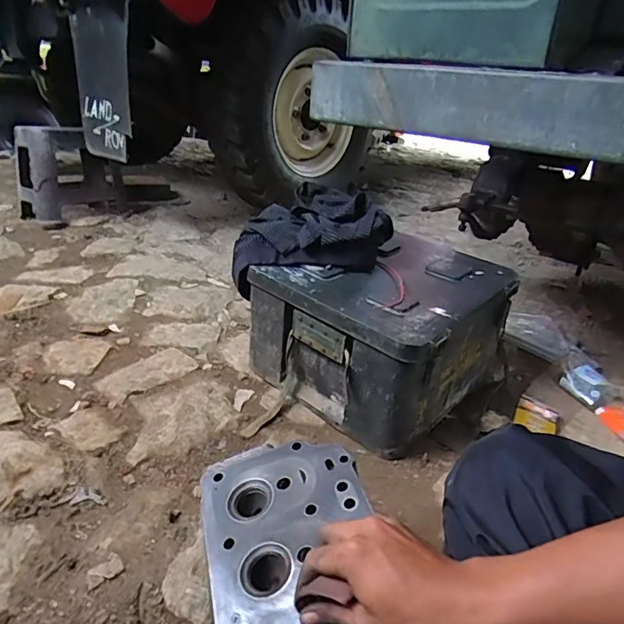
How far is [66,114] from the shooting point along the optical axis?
2142 millimetres

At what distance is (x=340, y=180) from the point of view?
2134 millimetres

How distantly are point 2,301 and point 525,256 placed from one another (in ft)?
5.466

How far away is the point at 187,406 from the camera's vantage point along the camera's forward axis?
0.856 meters

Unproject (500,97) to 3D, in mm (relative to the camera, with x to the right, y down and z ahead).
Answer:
(265, -302, 684)

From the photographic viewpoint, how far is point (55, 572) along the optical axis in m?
0.570

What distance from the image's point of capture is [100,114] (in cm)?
142.4

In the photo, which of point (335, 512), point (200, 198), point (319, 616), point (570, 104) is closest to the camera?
point (319, 616)

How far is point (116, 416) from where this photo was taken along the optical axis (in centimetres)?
82.9

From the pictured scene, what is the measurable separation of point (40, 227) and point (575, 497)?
5.666 feet

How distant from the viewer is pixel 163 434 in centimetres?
78.7

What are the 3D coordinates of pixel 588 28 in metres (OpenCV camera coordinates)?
(0.430, -0.440, 0.754)

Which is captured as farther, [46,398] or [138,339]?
[138,339]

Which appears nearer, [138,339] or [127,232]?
[138,339]

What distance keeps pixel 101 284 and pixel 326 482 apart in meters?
0.955

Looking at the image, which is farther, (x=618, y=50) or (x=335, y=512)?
(x=618, y=50)

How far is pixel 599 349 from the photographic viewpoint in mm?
1167

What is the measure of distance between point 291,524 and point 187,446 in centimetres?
32.6

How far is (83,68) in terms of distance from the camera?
150.7cm

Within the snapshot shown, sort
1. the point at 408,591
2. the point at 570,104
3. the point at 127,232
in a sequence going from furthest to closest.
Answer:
the point at 127,232, the point at 570,104, the point at 408,591

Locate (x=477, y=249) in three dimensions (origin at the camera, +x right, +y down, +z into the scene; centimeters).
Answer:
(64.6, -24.5, 189.8)

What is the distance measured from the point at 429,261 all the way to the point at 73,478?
2.250 ft

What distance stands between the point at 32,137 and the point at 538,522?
5.661ft
